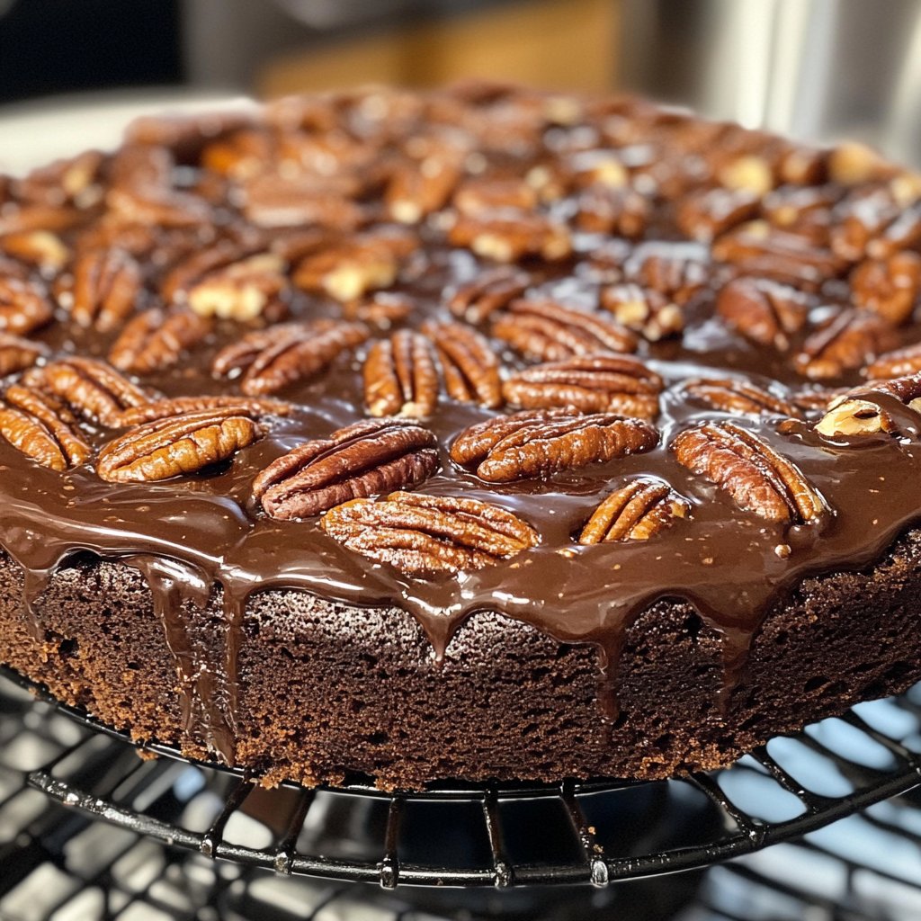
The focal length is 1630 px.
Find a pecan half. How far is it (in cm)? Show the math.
Pixel: (429, 532)
Edge pixels: (320, 524), (538, 539)
Apparent size = √((538 - 320)² + (539 - 524)²) = 219 px
Real size ≈ 3.2 cm
Depth = focal length · real size / apparent size = 1630 · 3.2 / 219 = 23.8 cm
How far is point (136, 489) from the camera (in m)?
0.250
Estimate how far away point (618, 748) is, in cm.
25.4
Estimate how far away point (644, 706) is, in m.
0.250
